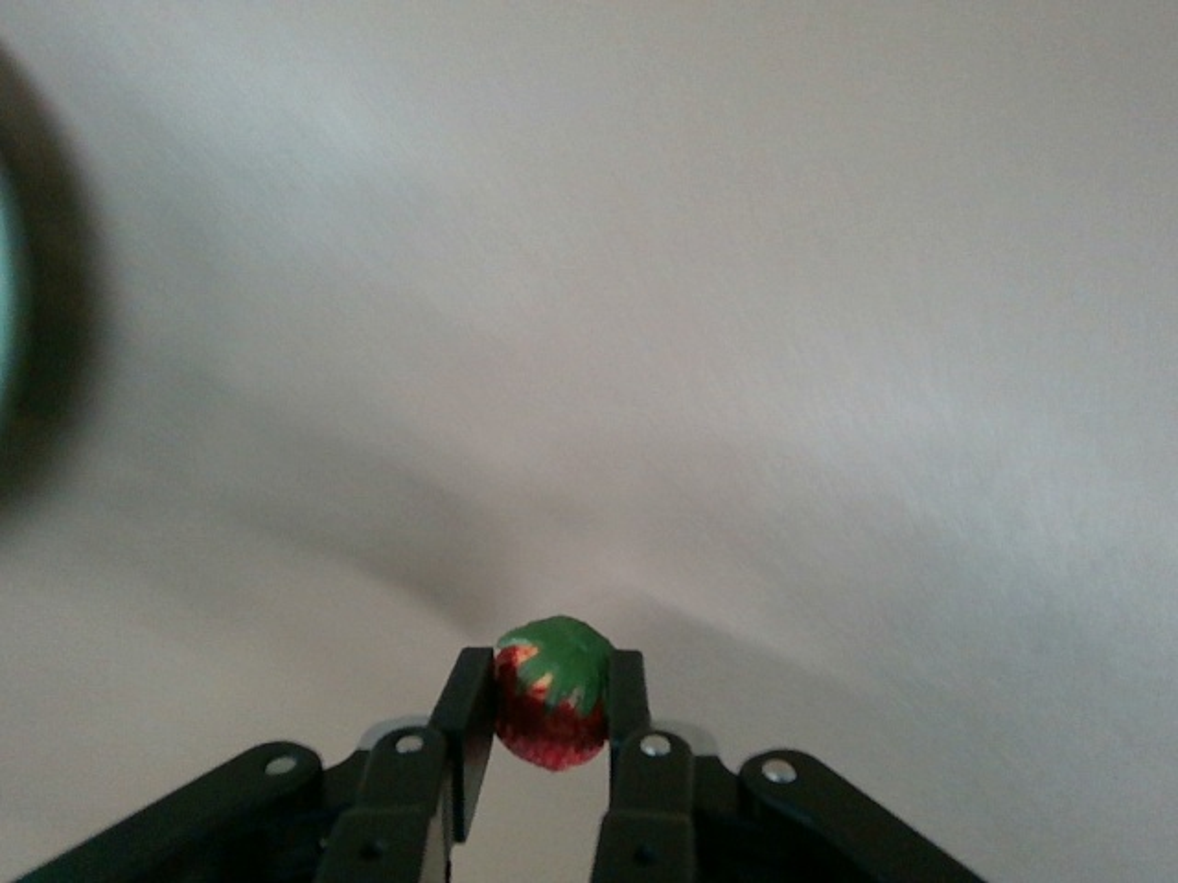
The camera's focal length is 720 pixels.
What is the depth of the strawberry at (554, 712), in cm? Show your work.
Real size: about 3.2 cm
Edges: (554, 617), (554, 769)
Size in the image = 769 - 617 = 152 px
Distance from the camera = focal length * real size / size in the image = 720 * 3.2 / 152 = 15.2 cm
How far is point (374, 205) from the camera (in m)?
0.204
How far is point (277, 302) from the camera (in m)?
0.209
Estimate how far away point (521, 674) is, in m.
0.149
